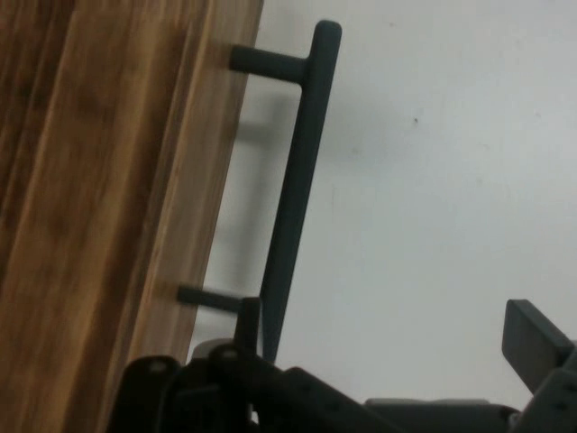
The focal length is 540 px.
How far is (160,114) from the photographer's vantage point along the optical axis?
0.707ft

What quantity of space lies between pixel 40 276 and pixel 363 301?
0.673 feet

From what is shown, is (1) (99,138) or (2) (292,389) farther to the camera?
(1) (99,138)

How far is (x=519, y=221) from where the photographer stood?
0.356m

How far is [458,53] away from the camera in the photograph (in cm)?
37.1

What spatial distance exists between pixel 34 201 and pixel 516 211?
0.934 ft

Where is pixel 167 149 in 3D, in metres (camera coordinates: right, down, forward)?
(-0.048, -0.026, 0.215)

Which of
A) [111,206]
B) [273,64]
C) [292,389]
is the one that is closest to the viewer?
[292,389]

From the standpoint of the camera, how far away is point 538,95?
365 millimetres

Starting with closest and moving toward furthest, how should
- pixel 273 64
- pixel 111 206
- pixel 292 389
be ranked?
pixel 292 389 → pixel 111 206 → pixel 273 64

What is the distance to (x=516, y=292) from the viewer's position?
13.81 inches

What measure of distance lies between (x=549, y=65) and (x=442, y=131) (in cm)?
8.4

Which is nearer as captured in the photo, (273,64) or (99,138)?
(99,138)

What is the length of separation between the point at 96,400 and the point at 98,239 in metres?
0.061

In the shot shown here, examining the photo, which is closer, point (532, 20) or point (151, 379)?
point (151, 379)

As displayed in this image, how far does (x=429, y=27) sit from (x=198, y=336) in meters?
0.259

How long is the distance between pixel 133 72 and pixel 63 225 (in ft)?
0.217

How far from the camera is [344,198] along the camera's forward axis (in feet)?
1.189

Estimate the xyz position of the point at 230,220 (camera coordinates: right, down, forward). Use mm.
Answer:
(-39, 3, 363)

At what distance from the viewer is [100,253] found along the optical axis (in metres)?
0.212

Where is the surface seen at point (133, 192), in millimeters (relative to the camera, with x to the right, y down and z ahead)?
(-61, -9, 214)

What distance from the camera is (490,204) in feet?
1.175

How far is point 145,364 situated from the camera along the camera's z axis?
12.0cm
